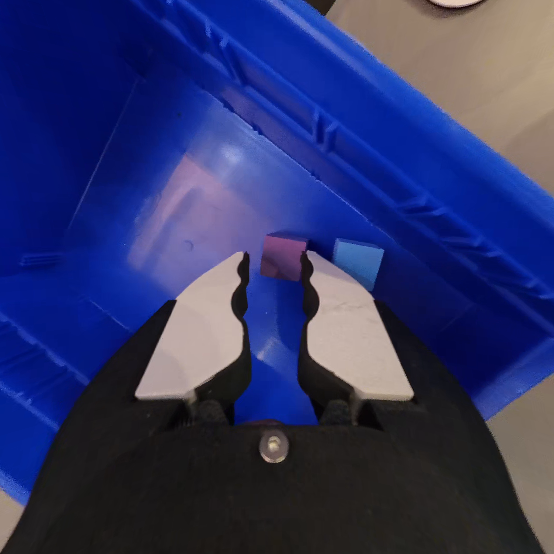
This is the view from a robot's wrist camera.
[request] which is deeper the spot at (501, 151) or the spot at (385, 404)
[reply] the spot at (501, 151)
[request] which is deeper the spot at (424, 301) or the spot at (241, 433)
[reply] the spot at (424, 301)
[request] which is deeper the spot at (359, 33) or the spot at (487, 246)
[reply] the spot at (359, 33)
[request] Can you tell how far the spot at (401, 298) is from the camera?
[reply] approximately 7 inches
